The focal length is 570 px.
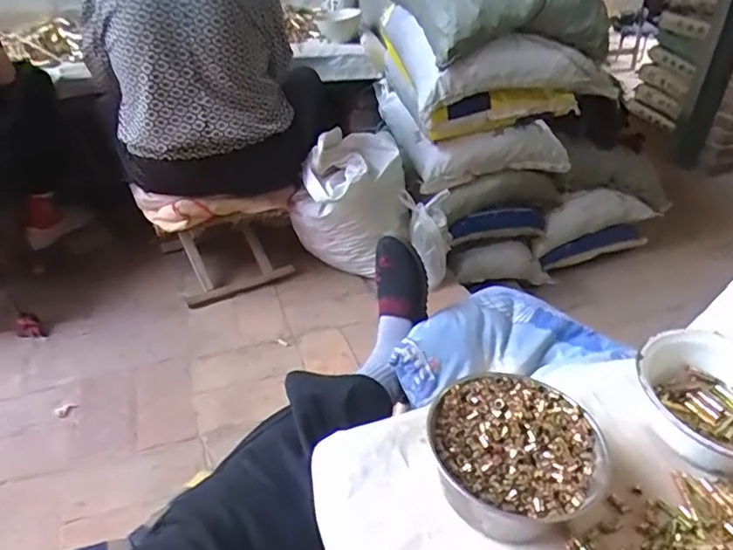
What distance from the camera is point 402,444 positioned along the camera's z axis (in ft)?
1.882

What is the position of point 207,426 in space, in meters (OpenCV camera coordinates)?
(-0.317, 0.302, 1.132)

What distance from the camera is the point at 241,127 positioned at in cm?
126.4

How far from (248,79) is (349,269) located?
1.830 ft

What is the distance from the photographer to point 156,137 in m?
1.191

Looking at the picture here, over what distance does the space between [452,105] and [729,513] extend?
1128 millimetres

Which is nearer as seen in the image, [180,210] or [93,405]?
[93,405]

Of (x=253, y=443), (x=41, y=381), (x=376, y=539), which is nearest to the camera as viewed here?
(x=376, y=539)

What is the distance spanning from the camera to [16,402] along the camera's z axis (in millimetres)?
1153

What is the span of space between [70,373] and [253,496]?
84.5 cm

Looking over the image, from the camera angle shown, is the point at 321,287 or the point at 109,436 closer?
the point at 109,436

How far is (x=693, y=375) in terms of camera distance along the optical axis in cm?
65.2

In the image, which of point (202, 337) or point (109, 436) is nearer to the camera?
point (109, 436)

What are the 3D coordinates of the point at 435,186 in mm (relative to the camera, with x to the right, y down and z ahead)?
(185, -236, 1512)

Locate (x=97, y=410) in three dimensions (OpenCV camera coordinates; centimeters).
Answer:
(-53.8, 27.1, 113.4)

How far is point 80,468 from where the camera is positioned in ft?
3.385

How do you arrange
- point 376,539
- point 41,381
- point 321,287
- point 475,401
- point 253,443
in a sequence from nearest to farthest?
point 376,539 → point 475,401 → point 253,443 → point 41,381 → point 321,287

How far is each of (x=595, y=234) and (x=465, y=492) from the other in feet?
5.258

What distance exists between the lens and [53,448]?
1.060 metres

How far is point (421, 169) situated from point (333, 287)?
407mm

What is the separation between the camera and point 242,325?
1.344 m

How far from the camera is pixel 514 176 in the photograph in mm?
1616

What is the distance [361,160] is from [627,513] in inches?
43.88
